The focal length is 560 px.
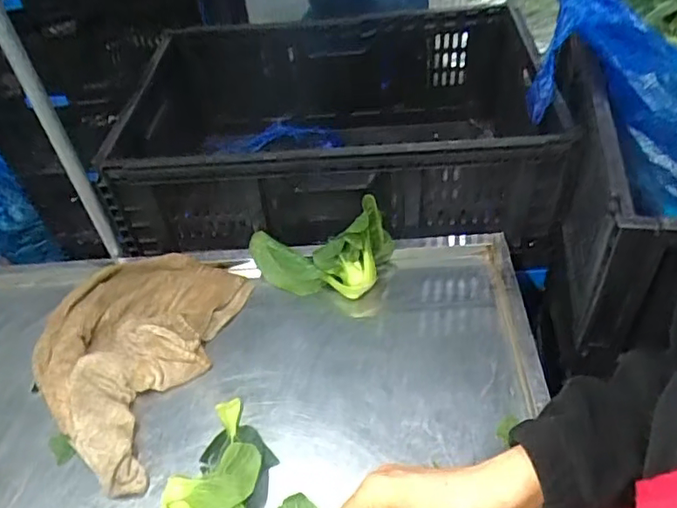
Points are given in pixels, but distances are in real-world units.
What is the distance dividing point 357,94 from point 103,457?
82.4 cm

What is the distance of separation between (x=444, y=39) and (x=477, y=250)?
459 mm

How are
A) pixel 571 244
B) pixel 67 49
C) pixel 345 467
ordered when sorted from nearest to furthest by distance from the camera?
pixel 345 467
pixel 571 244
pixel 67 49

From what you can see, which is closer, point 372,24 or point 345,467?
point 345,467

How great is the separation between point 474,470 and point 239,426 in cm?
29.1

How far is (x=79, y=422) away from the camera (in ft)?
1.97

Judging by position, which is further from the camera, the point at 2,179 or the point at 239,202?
the point at 2,179

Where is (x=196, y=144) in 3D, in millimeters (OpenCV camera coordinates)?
(-267, -206, 1058)

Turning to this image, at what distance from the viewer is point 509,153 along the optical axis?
2.249 feet

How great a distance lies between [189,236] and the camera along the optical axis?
2.588 feet

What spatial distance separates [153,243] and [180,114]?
0.33 meters

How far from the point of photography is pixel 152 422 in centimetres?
62.3

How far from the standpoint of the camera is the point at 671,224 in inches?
19.39

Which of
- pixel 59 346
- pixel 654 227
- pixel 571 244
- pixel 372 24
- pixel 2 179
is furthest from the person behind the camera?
pixel 2 179

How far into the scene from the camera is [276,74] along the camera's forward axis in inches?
40.26

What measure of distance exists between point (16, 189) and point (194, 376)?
3.988ft

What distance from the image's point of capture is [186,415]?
2.062ft

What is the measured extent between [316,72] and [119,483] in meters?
0.77

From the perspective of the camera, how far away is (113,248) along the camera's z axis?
0.78 metres

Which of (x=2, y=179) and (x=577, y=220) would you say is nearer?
(x=577, y=220)

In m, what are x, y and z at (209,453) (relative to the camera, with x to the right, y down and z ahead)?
(-0.135, 0.209, 0.588)

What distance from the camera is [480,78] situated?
1.07 m

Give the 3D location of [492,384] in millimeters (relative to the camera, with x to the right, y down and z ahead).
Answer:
(171, 145, 629)
